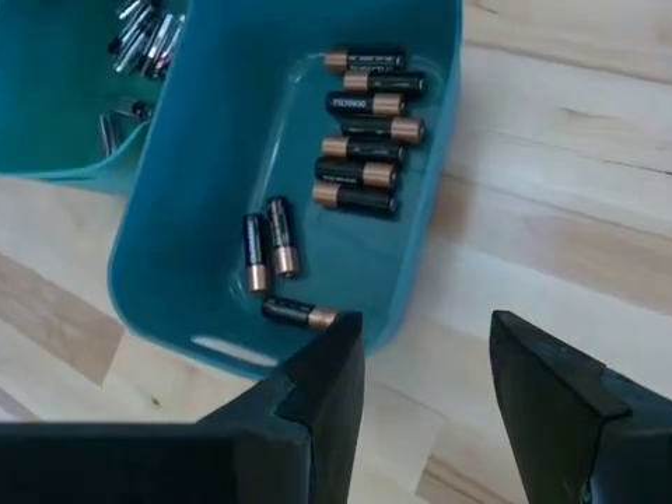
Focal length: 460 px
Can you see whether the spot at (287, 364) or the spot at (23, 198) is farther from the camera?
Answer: the spot at (23, 198)
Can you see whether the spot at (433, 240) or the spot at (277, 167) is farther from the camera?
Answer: the spot at (277, 167)
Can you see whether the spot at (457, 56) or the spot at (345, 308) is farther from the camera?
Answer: the spot at (345, 308)
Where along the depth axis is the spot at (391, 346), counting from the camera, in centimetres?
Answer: ~24.9 cm
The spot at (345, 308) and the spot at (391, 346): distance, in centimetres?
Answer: ~3.4 cm
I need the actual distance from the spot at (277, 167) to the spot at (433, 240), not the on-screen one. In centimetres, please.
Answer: ~11.3 cm
